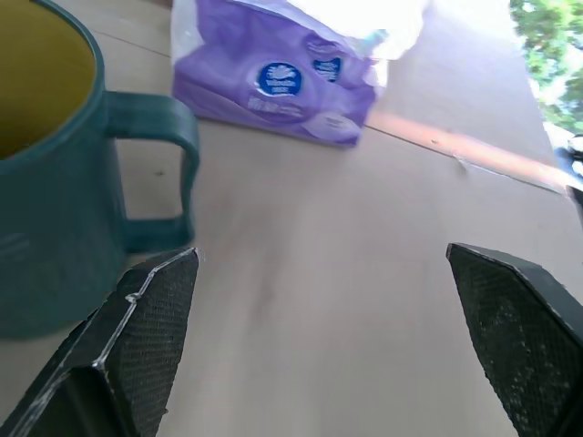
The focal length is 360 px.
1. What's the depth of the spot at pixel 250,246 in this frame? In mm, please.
177 mm
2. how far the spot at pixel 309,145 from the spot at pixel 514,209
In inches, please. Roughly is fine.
6 in
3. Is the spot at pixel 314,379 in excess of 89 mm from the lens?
yes
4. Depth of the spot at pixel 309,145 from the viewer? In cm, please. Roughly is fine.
23 cm
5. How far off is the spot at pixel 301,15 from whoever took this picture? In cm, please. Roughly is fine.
21 cm
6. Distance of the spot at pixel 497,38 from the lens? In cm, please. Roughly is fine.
40 cm
